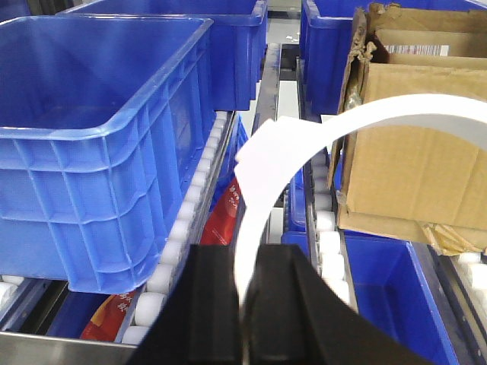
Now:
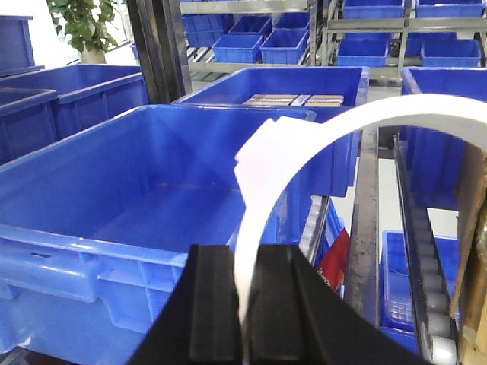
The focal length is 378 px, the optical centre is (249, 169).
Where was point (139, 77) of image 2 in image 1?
out of view
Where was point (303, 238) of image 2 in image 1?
[207, 147]
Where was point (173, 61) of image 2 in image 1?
out of view
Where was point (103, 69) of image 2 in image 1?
out of view
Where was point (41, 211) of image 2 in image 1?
out of view
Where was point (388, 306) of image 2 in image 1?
[294, 215]
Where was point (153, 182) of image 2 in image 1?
[46, 106]
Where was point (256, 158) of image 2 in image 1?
moved
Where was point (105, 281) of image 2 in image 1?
out of view
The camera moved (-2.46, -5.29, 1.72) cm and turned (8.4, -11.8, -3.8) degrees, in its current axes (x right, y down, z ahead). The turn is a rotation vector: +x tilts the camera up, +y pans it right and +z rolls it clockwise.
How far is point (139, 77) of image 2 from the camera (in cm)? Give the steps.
Same point in image 1: out of view, so can't triangulate
Depth: about 100.1 cm
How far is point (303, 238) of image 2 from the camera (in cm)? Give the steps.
Same point in image 1: (207, 147)
Lens distortion: small
Without the rotation = (207, 147) rotated by (-8.4, 11.8, 3.8) degrees = (285, 203)
Parallax in y = 203 - 238 = -35 px
Pixels from centre = 203 - 169 = 34 px
Depth = (focal length * move down - pixels from centre * move ahead) / parallax = (378 * (-5.29) - 34 * 1.72) / (-35) = (-1999.62 - 58.48) / (-35) = -2058.1 / (-35) = 58.8 cm
